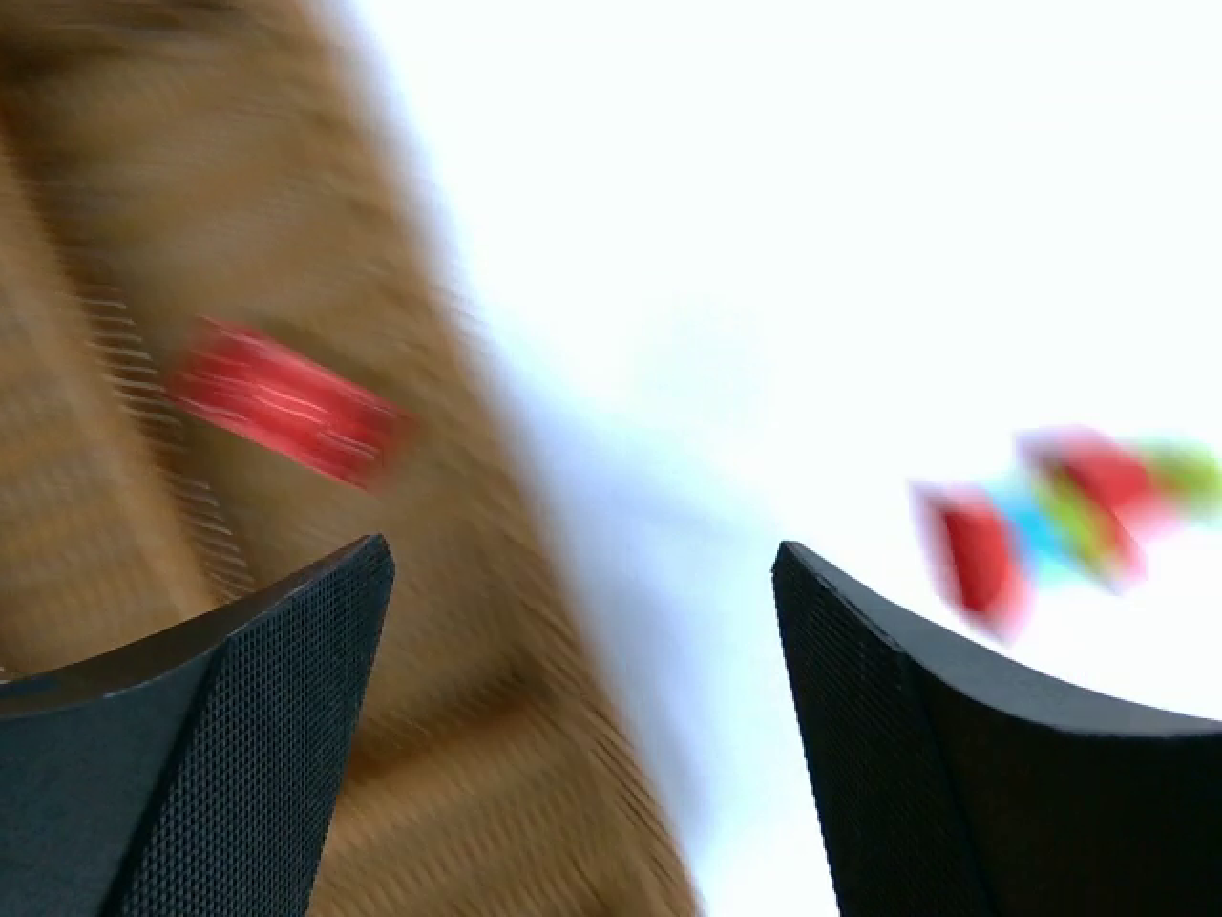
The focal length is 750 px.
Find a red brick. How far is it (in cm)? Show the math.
Position in the image: (287, 402)
Edge pixels: (267, 447), (311, 360)
Size in pixels = sqrt((311 - 267)**2 + (447 - 360)**2) = 97 px
Physical size ~ 3.3 cm
Distance from the camera = focal length * physical size / size in pixels = 750 * 3.3 / 97 = 25.5 cm
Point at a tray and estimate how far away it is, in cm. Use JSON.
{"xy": [115, 287], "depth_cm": 25.3}
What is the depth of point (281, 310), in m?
0.266
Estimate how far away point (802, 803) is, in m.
0.339
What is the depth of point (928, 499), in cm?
33.7
